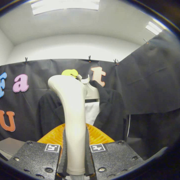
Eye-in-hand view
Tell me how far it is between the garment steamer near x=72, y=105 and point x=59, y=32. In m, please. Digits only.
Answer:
2.298
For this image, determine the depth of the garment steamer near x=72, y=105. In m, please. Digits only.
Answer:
0.114
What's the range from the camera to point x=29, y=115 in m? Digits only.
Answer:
0.571
